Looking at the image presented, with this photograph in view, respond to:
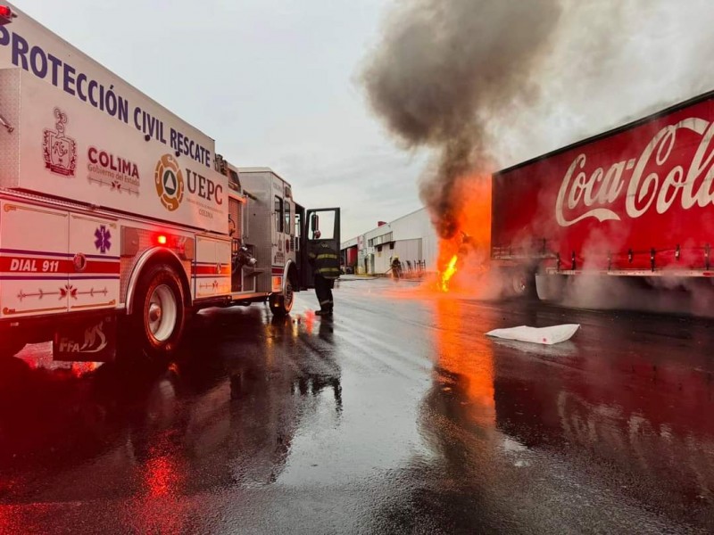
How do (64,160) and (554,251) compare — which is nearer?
(64,160)

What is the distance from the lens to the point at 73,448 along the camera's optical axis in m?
3.02

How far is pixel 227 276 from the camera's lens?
740cm

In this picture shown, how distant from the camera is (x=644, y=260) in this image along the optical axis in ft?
31.3

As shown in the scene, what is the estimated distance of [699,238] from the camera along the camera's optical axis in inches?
331

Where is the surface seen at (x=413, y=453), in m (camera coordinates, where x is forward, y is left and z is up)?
(2.93, -0.36, -1.17)

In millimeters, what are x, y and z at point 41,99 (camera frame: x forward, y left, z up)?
(3738, 2541, 1355)

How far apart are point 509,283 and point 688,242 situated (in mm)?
6887

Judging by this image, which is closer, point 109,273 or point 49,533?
point 49,533

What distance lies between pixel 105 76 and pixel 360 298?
1217 centimetres

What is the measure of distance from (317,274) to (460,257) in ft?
34.7

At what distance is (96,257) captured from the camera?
14.2 ft

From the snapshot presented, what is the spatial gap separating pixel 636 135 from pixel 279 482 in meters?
10.3

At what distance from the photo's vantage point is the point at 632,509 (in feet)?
7.41

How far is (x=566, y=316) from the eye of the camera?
9961 mm

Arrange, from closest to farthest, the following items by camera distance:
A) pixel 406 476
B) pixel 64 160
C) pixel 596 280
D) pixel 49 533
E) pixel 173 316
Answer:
pixel 49 533 → pixel 406 476 → pixel 64 160 → pixel 173 316 → pixel 596 280

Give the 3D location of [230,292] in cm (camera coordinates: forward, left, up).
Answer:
(761, 207, -40)

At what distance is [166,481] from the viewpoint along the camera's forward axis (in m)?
2.56

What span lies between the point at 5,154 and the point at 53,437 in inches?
82.6

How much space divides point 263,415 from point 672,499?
268cm

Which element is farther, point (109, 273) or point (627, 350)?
point (627, 350)

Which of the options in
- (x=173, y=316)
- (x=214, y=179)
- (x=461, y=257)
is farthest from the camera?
(x=461, y=257)

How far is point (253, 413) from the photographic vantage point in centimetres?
373
